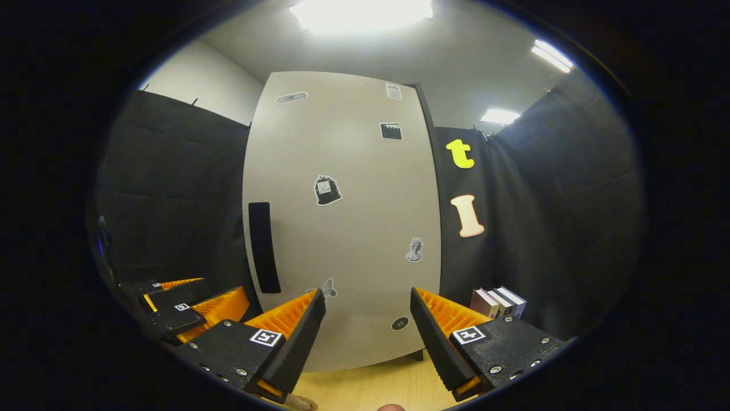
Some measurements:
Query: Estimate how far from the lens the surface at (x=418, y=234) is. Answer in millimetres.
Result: I'd say 348 mm.
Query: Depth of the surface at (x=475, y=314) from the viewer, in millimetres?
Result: The depth is 79 mm.
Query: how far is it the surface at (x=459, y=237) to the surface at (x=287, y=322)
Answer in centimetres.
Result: approx 108 cm
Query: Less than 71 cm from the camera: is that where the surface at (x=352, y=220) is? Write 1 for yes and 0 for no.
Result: 1
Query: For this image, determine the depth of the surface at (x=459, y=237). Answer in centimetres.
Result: It's roughly 97 cm from the lens.
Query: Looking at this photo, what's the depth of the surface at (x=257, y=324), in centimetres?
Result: It's roughly 7 cm from the lens.
